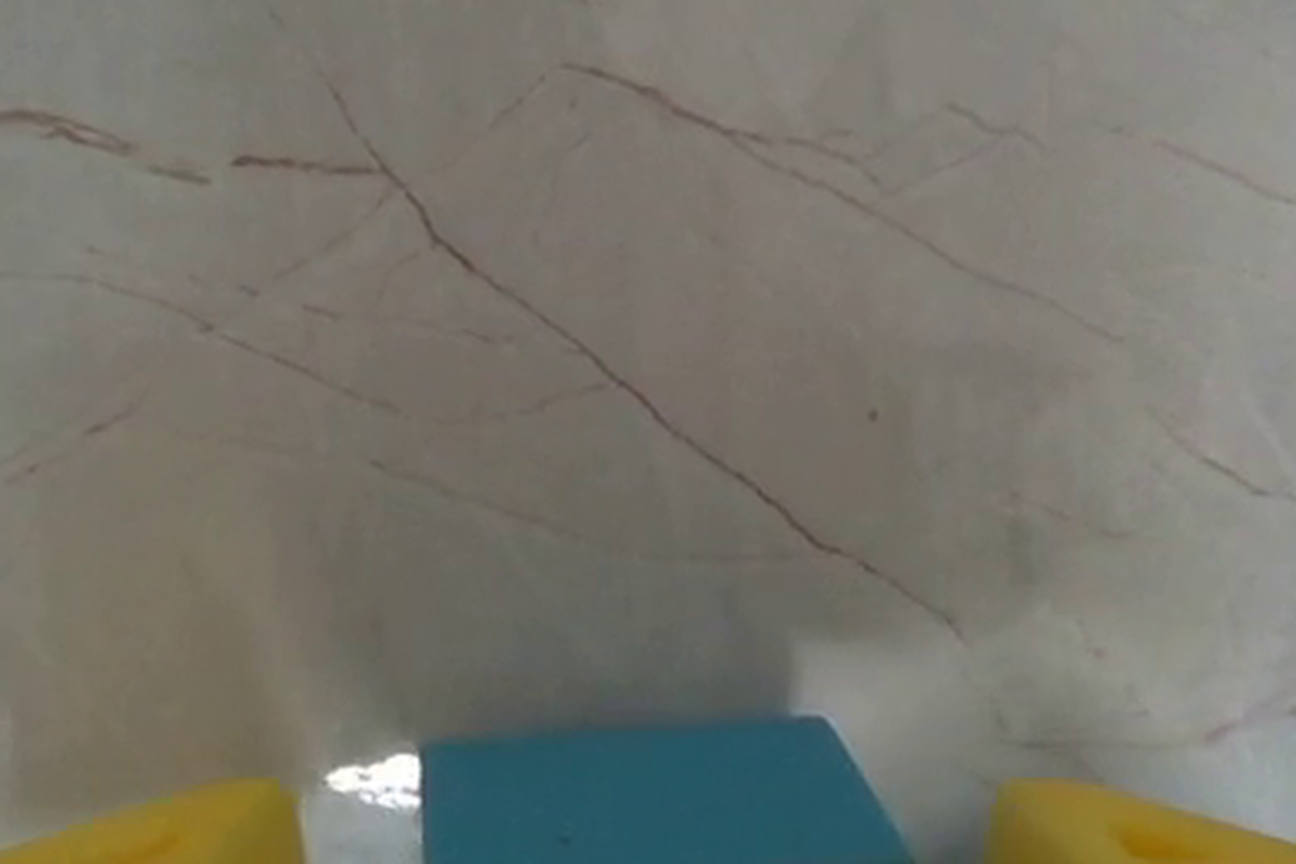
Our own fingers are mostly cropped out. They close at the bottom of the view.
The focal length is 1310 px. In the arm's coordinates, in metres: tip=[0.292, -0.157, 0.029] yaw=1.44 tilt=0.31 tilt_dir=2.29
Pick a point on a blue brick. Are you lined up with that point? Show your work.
Blue brick: at (659, 835)
Going straight down, the gripper lands at: (643, 850)
Gap right in the picture ≈ 0.000 m
Gap up in the picture ≈ 0.004 m
Picture right, in the arm's axes = (cos(yaw), sin(yaw)) = (cos(1.44), sin(1.44)) = (0.130, 0.991)
Picture up, in the arm's axes = (-sin(yaw), cos(yaw)) = (-0.991, 0.130)
Move = gap right × picture right + gap up × picture up = 0.000 × (0.130, 0.991) + 0.004 × (-0.991, 0.130) = (-0.004, 0.001) m
New position = tip + move = (0.292, -0.157) + (-0.004, 0.001) = (0.288, -0.156) m
Length of the move = √((-0.004)² + 0.001²) = 0.004 m
Lined up (within 0.02 m)? 0.004 < 0.02, so yes
